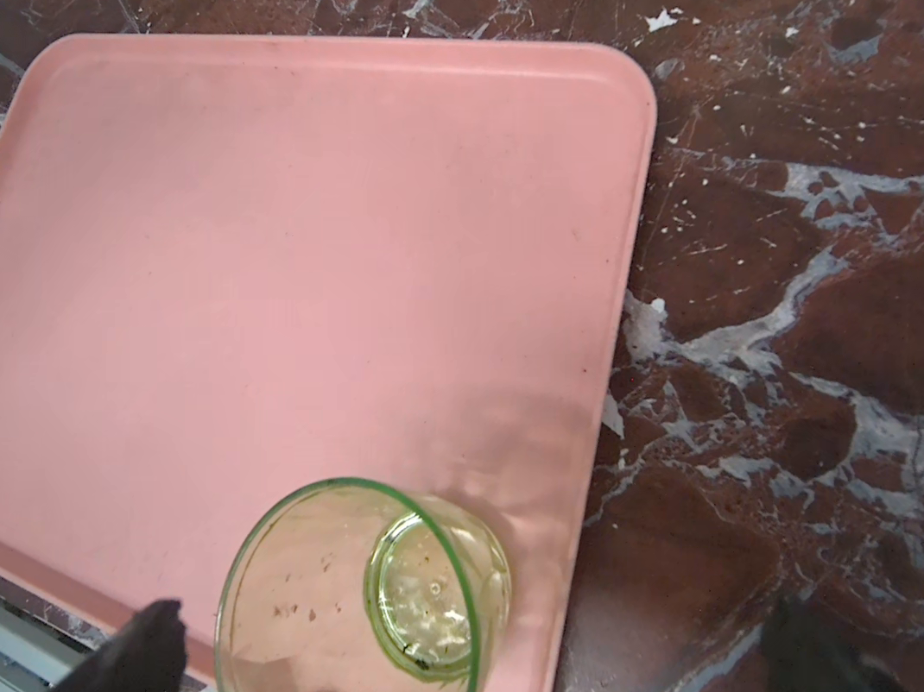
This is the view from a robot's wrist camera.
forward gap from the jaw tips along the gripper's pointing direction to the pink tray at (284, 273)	19.3 centimetres
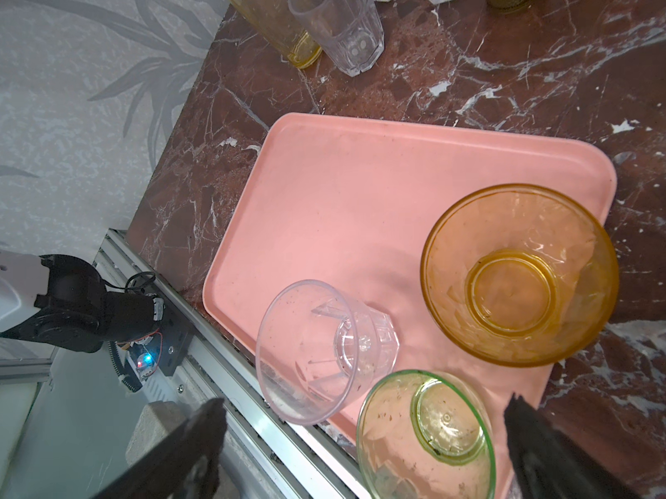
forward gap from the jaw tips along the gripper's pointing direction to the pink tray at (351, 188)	24.7 centimetres
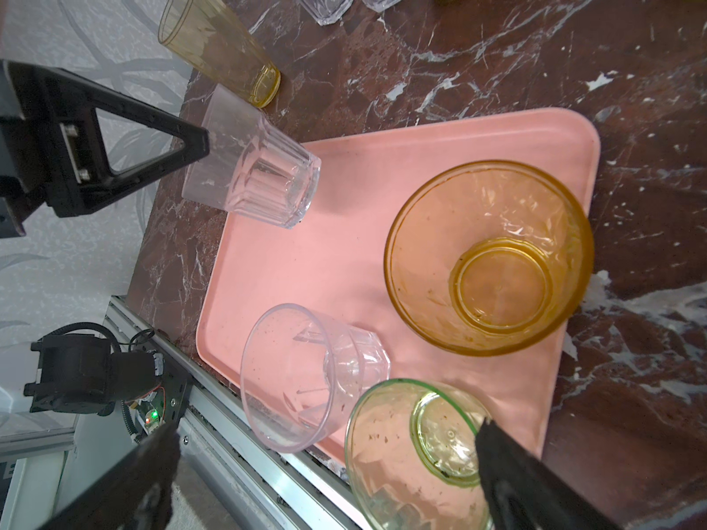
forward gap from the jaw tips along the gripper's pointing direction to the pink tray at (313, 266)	22.0 centimetres
